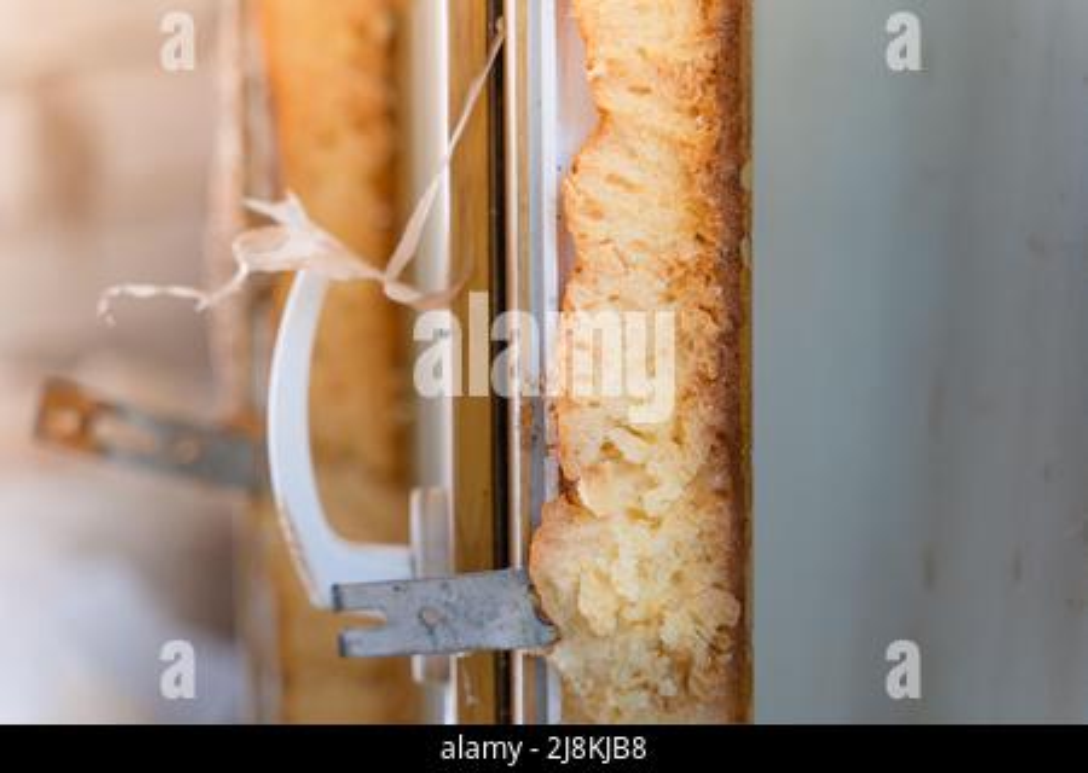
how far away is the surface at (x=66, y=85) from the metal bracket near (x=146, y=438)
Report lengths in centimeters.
14.5
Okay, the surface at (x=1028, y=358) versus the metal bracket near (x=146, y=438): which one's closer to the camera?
surface at (x=1028, y=358)
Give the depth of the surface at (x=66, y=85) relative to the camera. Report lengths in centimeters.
70.5
